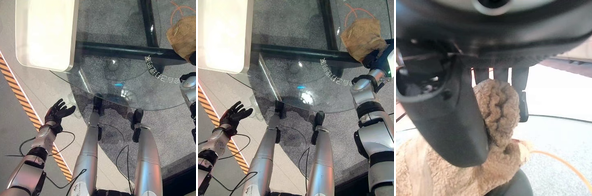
Operator: From where this photo was taken, how far away is the point at <485, 72> (m)? Reply in plain English.
Robot: The camera is 0.107 meters from the point at <485, 72>.
Operator: Please determine how far apart the point at <485, 72> and the point at <493, 155> are. In m, please. Reply in plain English.
Robot: I'd say 0.068 meters.
Operator: Give me the range from the camera to the point at <493, 155>. In m, please. Reply in plain English.
Robot: 0.091 meters, roughly.
